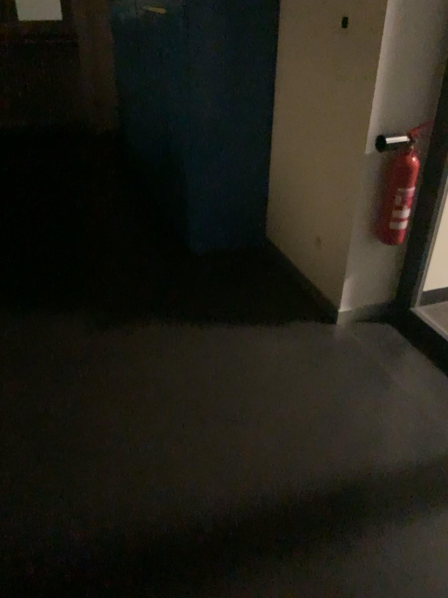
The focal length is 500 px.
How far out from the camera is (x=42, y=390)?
2.07m

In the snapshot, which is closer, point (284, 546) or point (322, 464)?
point (284, 546)

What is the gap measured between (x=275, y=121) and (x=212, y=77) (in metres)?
0.43

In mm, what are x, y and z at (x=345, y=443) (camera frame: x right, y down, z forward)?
(447, 553, 1833)

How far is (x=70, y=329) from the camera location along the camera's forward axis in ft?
8.03

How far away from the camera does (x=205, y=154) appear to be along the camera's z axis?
9.29 ft

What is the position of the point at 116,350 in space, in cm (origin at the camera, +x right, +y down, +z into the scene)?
(-49, 27, 231)

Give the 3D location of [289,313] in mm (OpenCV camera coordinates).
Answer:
(340, 105, 2568)

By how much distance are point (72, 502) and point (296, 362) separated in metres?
1.09

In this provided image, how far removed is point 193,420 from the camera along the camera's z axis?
1.93 meters

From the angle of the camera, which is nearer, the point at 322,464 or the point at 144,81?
the point at 322,464

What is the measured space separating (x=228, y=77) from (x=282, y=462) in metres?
1.97

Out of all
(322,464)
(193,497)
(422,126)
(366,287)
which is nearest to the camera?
(193,497)

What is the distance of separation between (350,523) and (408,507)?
209 mm

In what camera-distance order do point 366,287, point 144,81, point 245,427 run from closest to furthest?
point 245,427 < point 366,287 < point 144,81

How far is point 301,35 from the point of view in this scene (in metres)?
2.38

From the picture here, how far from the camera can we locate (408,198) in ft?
7.41

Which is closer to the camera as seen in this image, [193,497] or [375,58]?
[193,497]

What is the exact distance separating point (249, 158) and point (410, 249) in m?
1.10

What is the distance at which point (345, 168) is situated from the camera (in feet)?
7.31

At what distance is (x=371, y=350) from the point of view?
2.31m

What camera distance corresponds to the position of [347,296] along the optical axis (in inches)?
98.0

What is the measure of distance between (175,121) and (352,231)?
1312 mm
